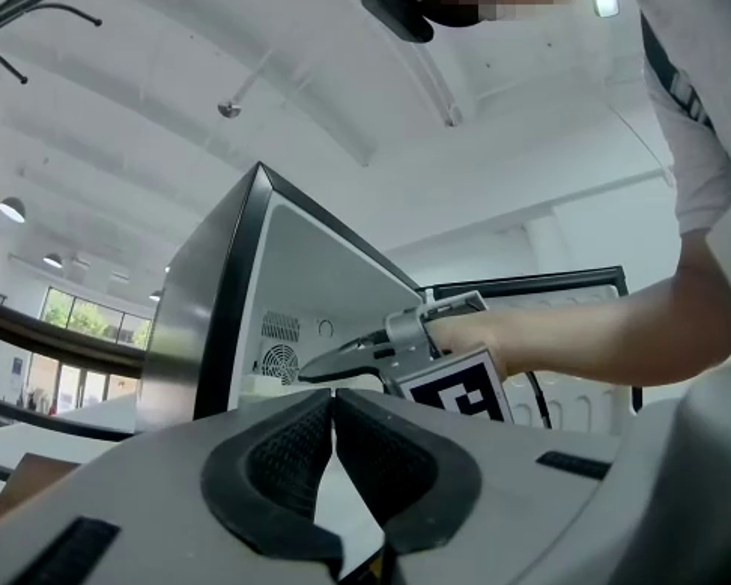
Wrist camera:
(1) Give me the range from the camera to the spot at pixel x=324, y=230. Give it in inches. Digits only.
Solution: 11.3
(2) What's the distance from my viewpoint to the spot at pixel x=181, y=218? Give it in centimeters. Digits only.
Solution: 348.4
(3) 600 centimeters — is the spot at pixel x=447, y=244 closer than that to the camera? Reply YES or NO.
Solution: YES
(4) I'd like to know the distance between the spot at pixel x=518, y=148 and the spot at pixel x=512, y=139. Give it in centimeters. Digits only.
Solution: 16.4
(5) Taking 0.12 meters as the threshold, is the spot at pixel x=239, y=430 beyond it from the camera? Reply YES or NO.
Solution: NO
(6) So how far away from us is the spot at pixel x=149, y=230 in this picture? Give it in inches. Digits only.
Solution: 134.5
